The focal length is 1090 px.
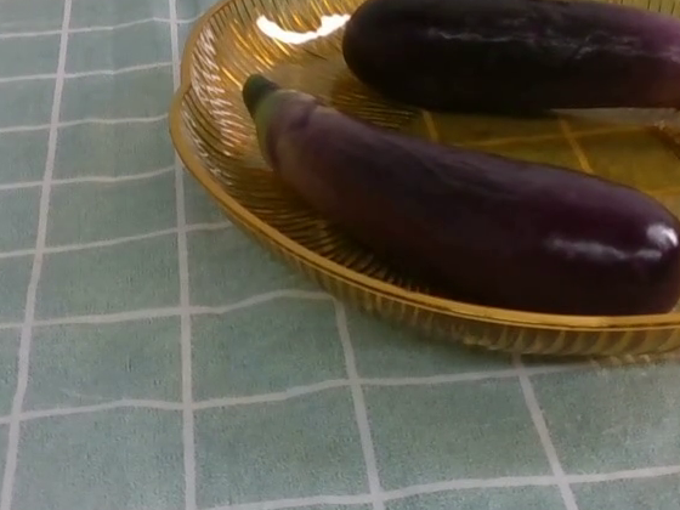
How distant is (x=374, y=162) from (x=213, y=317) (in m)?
0.07

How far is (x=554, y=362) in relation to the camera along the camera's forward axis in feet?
1.02

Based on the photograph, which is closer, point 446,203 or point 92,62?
point 446,203

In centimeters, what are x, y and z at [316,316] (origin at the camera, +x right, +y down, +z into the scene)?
(-0.7, 1.8, 32.8)

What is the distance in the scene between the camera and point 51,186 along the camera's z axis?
1.278 feet

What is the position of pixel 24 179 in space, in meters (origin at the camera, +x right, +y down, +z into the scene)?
(-0.114, -0.027, 0.394)

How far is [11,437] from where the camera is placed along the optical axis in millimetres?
291

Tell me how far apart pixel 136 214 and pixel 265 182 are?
0.149ft

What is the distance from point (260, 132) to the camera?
0.37 metres

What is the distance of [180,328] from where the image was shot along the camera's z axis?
326mm

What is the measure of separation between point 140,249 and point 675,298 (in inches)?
6.55

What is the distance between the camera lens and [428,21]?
40.0cm

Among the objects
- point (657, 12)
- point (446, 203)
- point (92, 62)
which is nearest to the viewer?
point (446, 203)

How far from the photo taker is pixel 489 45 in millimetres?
394

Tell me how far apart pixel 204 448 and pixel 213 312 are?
5.6cm

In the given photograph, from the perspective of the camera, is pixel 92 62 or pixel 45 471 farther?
pixel 92 62

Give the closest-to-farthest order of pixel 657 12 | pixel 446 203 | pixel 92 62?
pixel 446 203
pixel 657 12
pixel 92 62

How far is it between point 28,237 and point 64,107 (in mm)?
85

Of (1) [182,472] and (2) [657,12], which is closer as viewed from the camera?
(1) [182,472]

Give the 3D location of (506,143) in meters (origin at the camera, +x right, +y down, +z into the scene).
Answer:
(0.060, -0.040, 0.402)

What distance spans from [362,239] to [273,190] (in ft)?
0.17

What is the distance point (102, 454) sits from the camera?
28.5cm

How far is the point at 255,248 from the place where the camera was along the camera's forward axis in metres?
0.36
